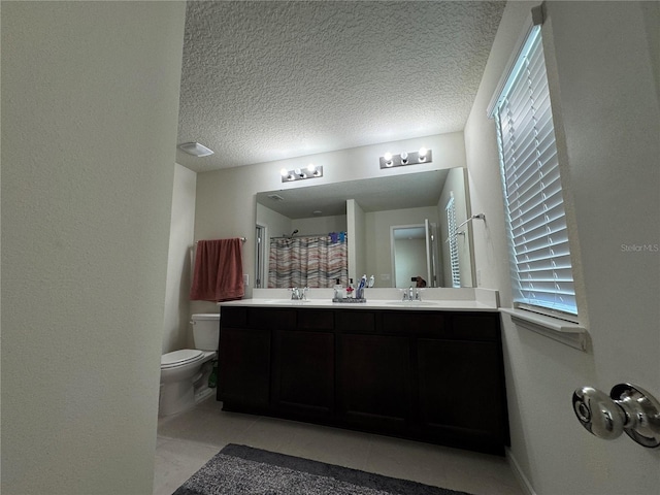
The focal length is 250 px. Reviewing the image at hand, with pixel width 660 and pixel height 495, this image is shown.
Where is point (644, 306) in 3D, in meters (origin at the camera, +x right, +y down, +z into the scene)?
(0.47, 0.09, 0.38)

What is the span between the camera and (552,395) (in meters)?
0.97

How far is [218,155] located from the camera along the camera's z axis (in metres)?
2.62

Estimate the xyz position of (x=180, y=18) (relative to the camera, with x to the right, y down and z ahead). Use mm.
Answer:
(-491, -756, 834)

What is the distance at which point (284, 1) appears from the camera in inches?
47.0

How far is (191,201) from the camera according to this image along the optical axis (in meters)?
2.96

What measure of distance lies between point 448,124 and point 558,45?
65.2 inches

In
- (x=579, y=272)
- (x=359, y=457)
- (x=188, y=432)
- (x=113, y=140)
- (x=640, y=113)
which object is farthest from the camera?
(x=188, y=432)

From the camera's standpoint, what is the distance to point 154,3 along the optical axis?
0.72m

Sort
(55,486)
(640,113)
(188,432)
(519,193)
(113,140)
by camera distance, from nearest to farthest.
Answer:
(640,113) < (55,486) < (113,140) < (519,193) < (188,432)

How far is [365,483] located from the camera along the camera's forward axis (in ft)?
4.36

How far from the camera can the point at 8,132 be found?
416mm

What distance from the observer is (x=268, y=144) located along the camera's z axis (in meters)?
2.45

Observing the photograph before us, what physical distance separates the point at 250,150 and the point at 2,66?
7.38 ft

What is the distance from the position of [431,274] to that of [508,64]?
1.51m

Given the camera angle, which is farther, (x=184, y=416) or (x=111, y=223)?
(x=184, y=416)

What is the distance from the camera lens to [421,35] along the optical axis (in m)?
1.35

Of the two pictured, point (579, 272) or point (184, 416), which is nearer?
point (579, 272)

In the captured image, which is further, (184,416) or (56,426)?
(184,416)

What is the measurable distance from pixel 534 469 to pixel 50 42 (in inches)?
84.8

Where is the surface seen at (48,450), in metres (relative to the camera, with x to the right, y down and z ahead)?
(-0.50, 0.36, 0.45)

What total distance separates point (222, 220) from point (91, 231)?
8.10ft

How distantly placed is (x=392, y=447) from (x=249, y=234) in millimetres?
2237
